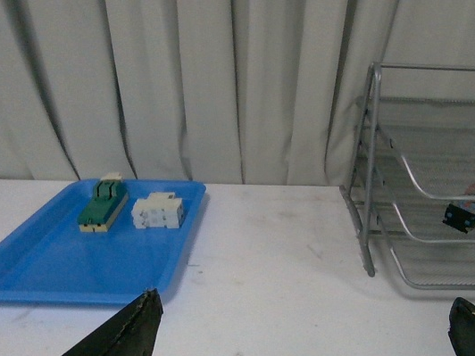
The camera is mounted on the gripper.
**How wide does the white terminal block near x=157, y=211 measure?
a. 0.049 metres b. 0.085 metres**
b. 0.085 metres

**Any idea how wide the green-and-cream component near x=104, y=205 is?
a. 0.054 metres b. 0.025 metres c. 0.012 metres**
a. 0.054 metres

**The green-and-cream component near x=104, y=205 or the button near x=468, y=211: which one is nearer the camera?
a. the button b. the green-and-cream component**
a. the button

